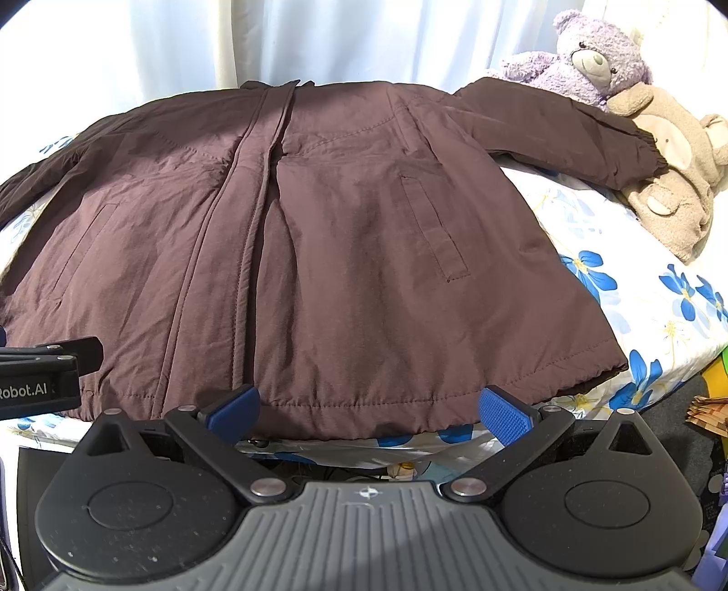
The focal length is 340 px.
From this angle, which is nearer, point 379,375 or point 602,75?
point 379,375

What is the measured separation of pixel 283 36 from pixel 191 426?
2.415 feet

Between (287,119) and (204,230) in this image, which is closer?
(204,230)

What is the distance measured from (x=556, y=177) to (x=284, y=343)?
42.7 centimetres

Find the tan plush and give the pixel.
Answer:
[674, 182]

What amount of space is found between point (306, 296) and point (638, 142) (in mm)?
546

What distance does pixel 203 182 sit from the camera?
286 millimetres

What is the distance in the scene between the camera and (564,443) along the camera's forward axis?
7.4 centimetres

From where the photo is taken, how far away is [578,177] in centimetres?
37.1

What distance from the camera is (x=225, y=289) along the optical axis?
20.8 centimetres

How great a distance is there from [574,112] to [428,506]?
1.885ft

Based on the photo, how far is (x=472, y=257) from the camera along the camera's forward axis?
233 mm

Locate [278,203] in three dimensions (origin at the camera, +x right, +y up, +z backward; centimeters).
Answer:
(-7.6, 8.8, -26.8)

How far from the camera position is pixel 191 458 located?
0.067 m

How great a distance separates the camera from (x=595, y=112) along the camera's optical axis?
399 millimetres

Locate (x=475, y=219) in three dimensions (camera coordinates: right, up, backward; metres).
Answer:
(0.086, 0.073, -0.257)

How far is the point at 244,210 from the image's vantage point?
256 millimetres

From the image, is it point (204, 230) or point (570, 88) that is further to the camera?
point (570, 88)
